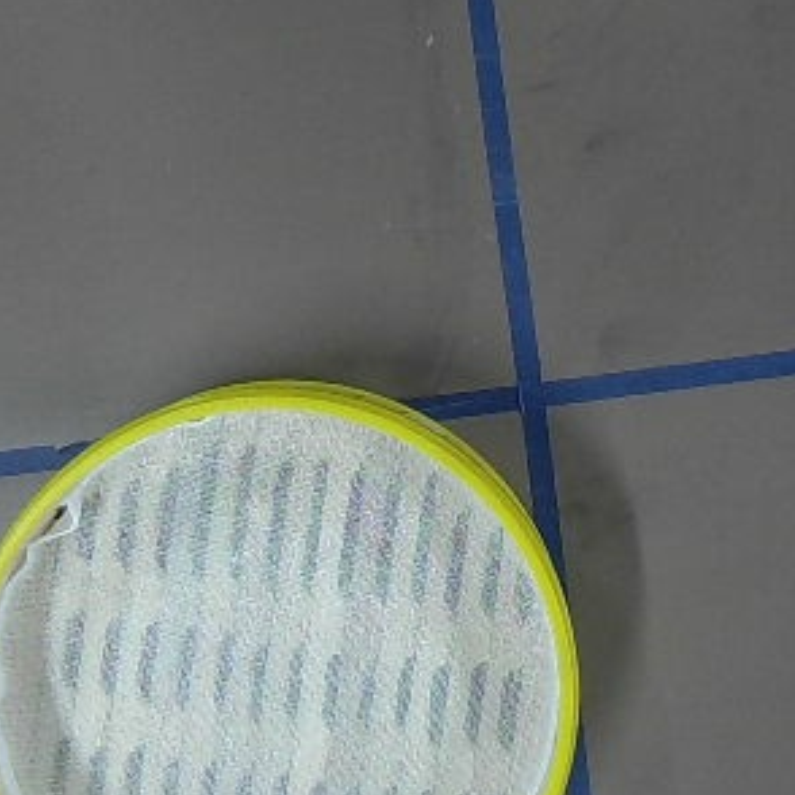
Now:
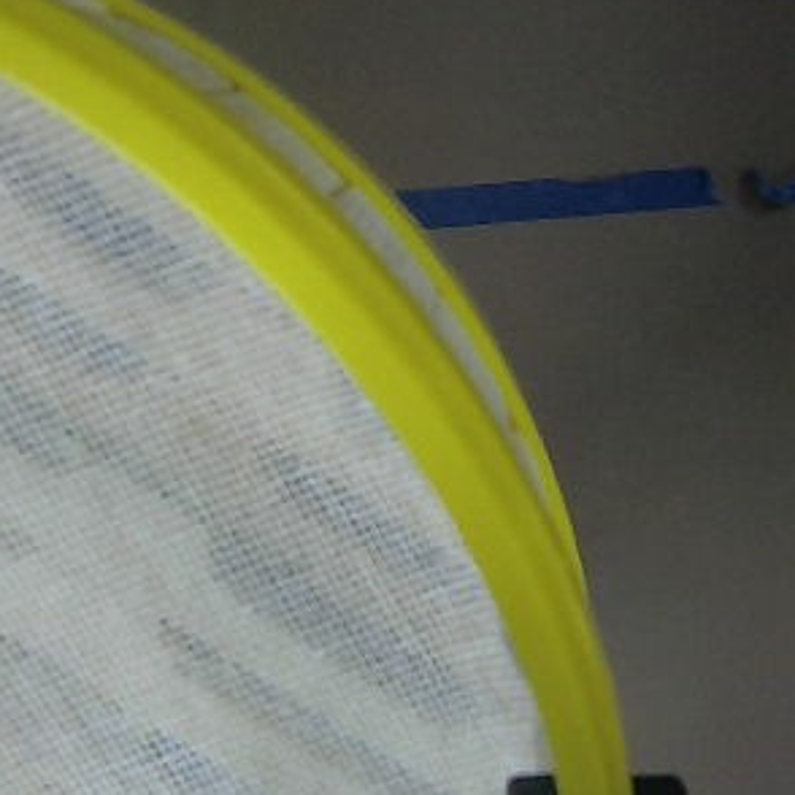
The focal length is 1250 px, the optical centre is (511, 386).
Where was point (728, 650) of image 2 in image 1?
out of view
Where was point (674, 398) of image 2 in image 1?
out of view
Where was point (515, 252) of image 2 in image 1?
out of view
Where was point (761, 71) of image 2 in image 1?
out of view
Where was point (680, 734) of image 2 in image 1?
out of view
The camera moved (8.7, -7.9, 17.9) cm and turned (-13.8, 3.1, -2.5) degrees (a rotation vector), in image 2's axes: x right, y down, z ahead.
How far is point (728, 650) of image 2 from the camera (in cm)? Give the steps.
Match in image 1: out of view, so can't triangulate
Depth by eye ~ 34.8 cm
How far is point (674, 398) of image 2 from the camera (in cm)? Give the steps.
Match in image 1: out of view, so can't triangulate
Depth by eye ~ 32.6 cm
